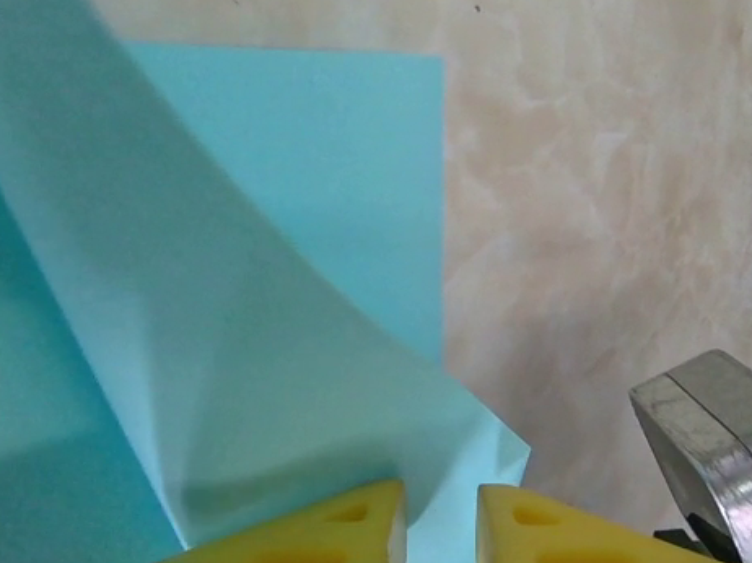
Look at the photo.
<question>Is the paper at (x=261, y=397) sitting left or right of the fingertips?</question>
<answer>left</answer>
